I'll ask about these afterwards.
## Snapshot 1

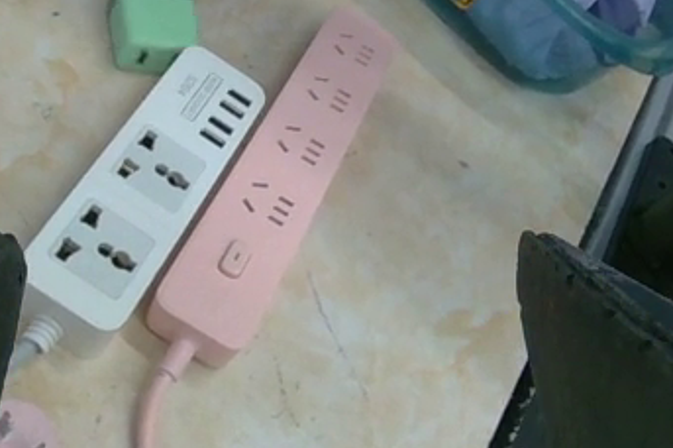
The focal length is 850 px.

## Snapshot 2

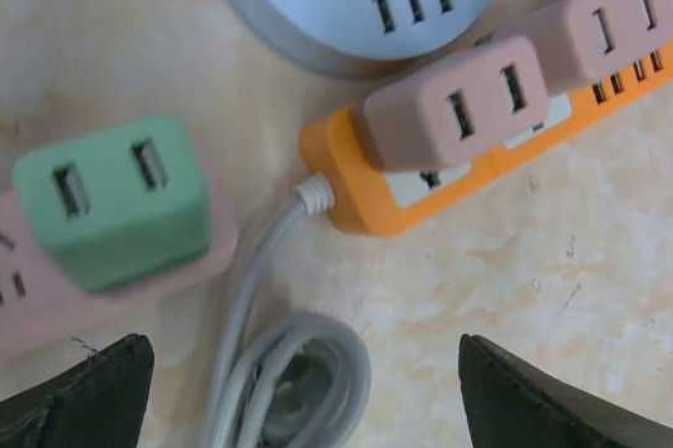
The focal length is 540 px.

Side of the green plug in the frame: left.
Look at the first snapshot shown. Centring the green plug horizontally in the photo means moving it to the right.
